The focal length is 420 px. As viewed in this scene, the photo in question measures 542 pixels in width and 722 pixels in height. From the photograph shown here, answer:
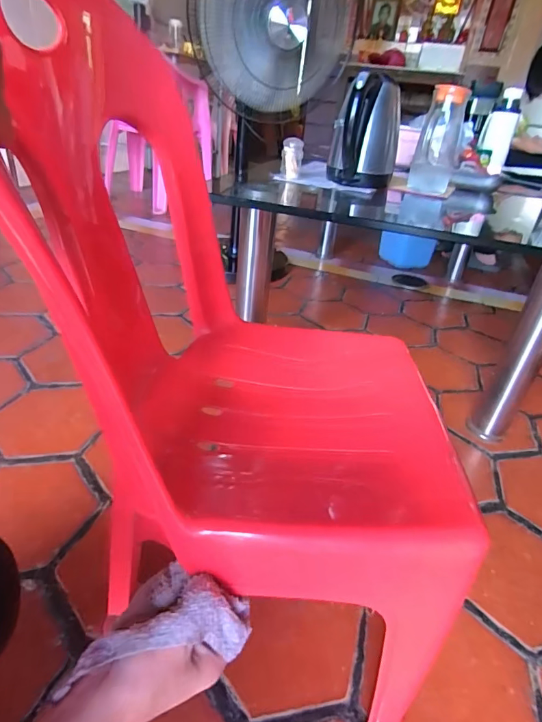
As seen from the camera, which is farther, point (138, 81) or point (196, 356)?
point (196, 356)

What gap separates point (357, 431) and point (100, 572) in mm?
439

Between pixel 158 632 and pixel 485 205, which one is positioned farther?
pixel 485 205

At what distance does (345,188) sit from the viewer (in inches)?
35.53

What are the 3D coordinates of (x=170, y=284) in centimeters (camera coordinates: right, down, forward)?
(-35.8, -27.0, 148.1)

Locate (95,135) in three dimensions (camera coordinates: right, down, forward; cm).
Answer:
(-15.1, -19.5, 36.0)

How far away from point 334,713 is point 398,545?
1.087 feet

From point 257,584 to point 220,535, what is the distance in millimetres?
61

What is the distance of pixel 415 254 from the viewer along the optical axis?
2.083m

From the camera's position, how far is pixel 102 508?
689mm

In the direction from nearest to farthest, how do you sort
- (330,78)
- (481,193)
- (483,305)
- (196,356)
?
(196,356) → (481,193) → (330,78) → (483,305)

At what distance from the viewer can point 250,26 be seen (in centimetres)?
122.9

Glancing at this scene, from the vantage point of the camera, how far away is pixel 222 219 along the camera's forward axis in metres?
2.065

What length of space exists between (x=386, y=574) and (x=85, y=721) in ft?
0.691

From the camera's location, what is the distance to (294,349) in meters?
0.548

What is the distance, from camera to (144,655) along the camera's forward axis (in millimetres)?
270

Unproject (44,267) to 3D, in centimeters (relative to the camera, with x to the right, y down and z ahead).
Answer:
(-10.7, -4.4, 19.7)

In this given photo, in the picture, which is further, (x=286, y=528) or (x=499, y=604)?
(x=499, y=604)

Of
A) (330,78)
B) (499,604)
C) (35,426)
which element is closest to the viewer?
(499,604)

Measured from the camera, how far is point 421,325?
56.17 inches

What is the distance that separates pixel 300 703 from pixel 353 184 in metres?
0.905

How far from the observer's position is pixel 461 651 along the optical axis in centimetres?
54.6

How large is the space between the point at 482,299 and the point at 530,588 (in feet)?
4.259
